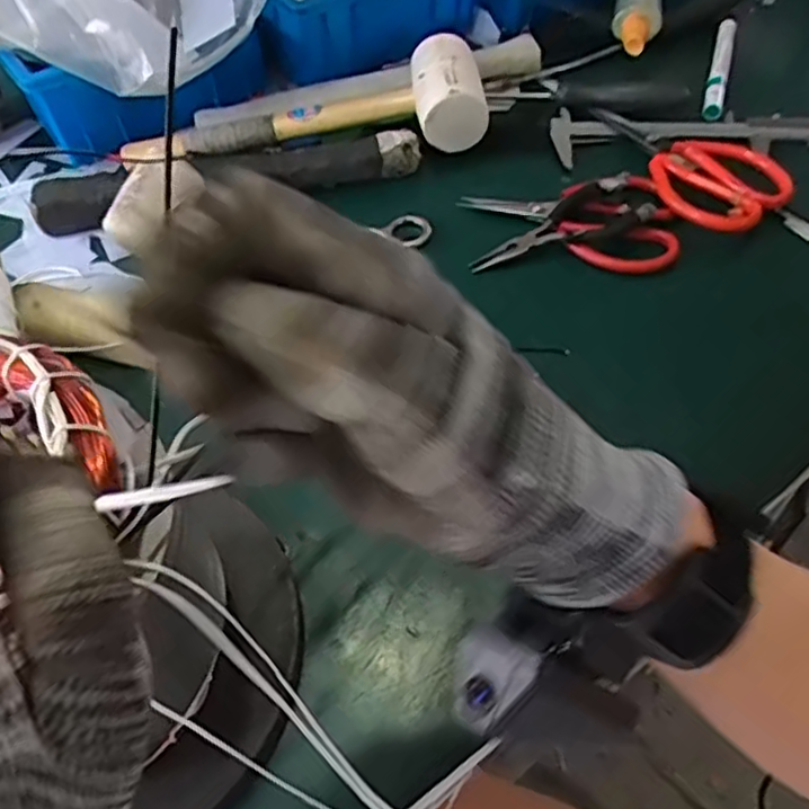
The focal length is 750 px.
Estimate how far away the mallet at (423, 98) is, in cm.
59.4
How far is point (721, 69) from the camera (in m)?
0.616
